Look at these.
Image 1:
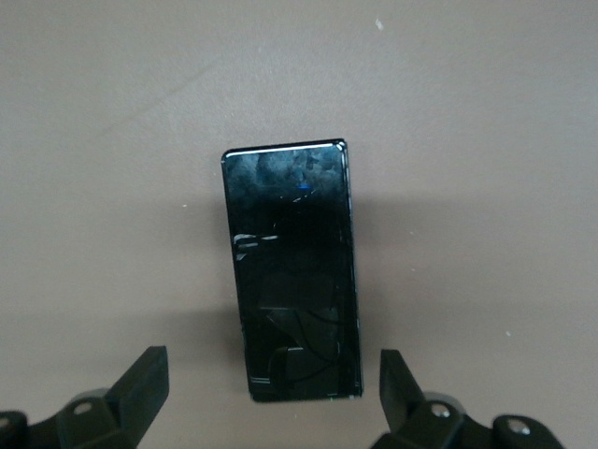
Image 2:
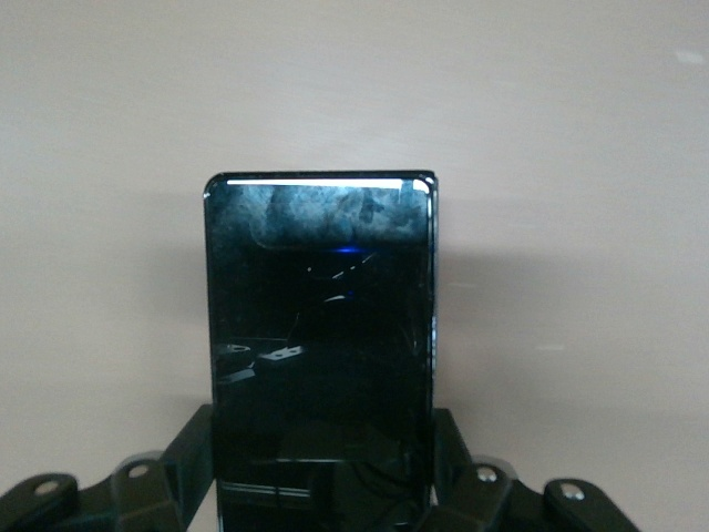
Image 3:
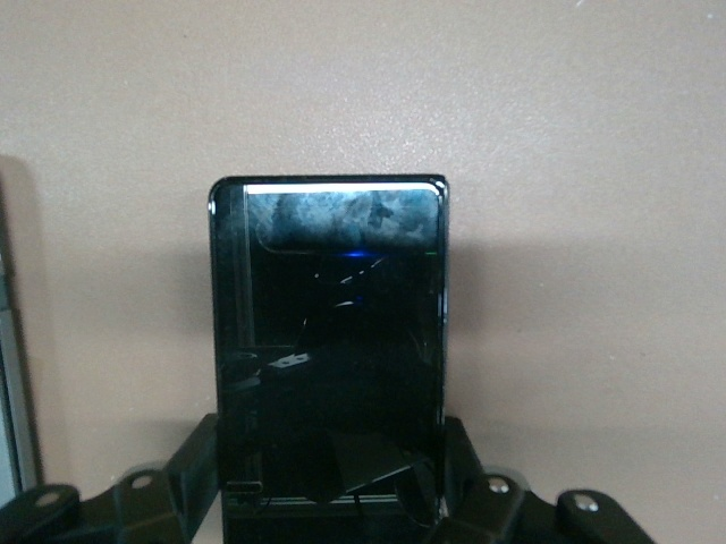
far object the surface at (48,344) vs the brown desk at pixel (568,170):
The surface at (48,344).
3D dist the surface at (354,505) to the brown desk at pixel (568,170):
0.120m.
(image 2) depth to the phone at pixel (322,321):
0.127m.
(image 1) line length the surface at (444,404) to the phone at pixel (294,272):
0.109m.
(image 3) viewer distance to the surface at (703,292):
0.135m.
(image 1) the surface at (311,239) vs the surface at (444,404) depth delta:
0.091m.
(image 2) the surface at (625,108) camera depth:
0.160m.
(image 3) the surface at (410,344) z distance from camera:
0.126m.
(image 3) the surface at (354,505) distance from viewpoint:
0.130m.
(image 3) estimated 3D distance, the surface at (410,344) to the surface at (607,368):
0.067m.
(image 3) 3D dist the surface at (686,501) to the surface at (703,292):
0.070m.
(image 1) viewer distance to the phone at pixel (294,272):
0.201m.
